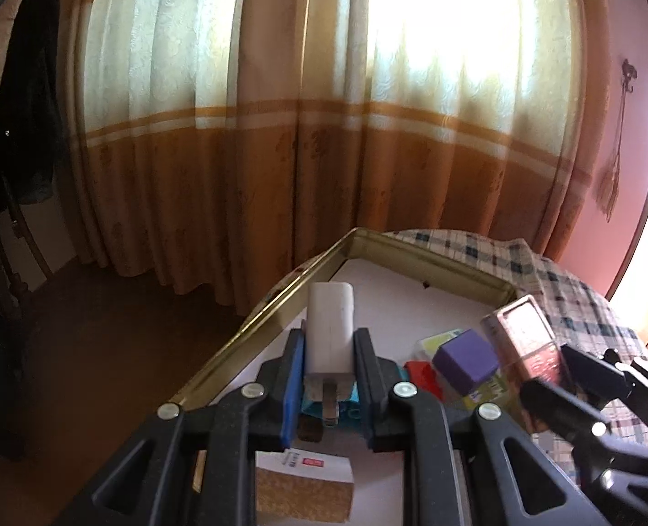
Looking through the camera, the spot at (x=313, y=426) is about 15 centimetres away.
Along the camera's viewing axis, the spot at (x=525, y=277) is 35 centimetres out.
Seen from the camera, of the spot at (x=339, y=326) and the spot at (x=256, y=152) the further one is the spot at (x=256, y=152).
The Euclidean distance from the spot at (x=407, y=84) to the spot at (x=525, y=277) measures 51 centimetres.
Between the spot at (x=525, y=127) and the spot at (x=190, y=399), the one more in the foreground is the spot at (x=190, y=399).
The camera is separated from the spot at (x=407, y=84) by 56 centimetres.
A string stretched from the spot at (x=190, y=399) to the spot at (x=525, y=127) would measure 85 centimetres.
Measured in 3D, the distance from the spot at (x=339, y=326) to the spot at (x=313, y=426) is 8 centimetres.
